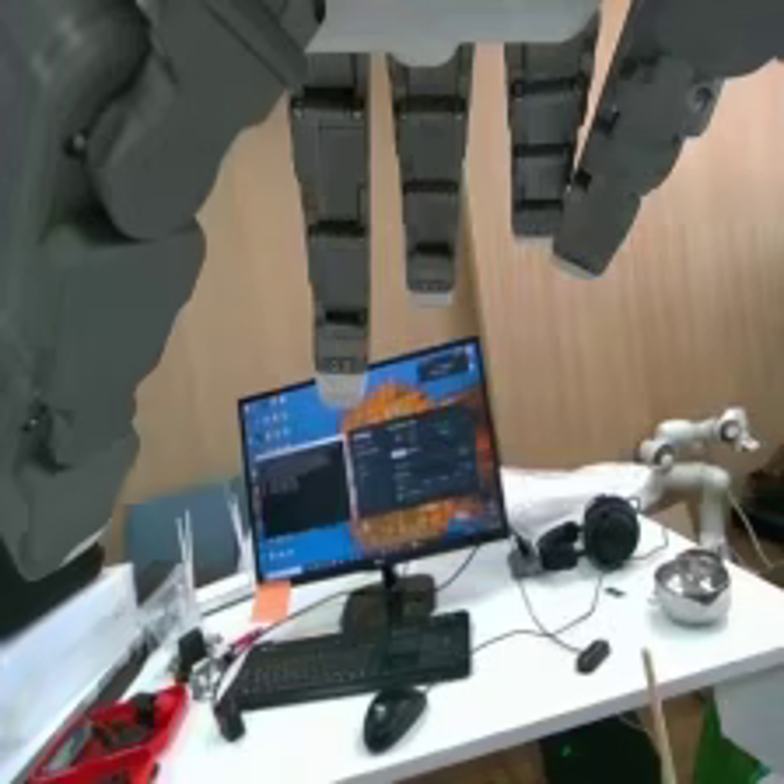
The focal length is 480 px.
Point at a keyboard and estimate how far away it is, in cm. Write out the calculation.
Position in the image: (435, 649)
Edges: (234, 683), (472, 643)
Apparent size = sqrt((472 - 234)^2 + (683 - 643)^2) = 241 px
True size: about 43.0 cm
Depth = focal length * true size / apparent size = 480 * 43.0 / 241 = 85.6 cm
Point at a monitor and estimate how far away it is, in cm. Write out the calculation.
Position in the image: (407, 470)
Edges: (248, 487), (492, 440)
Apparent size = sqrt((492 - 248)^2 + (487 - 440)^2) = 248 px
True size: about 52.7 cm
Depth = focal length * true size / apparent size = 480 * 52.7 / 248 = 102.0 cm
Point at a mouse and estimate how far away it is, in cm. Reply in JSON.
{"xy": [393, 712], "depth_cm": 67.0}
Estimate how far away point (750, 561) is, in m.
2.463
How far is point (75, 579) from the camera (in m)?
1.066
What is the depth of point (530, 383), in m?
2.518
